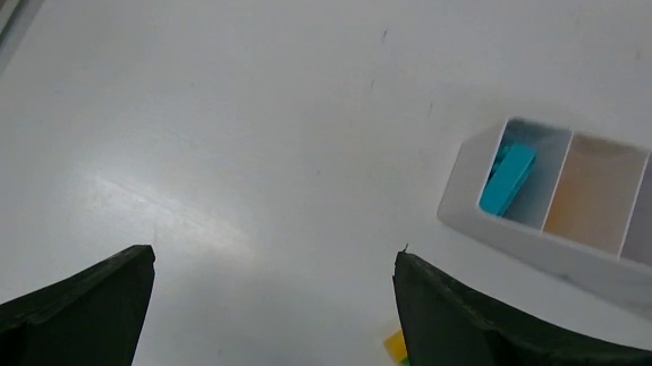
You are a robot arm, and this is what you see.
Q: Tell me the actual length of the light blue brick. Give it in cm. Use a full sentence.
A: The physical length of the light blue brick comes to roughly 6.2 centimeters.
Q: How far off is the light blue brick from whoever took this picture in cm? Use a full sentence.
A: From the viewpoint of this photo, the light blue brick is 36.6 centimeters away.
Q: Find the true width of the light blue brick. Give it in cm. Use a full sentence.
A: To fit around the light blue brick, the fingers should spread 2.6 centimeters.
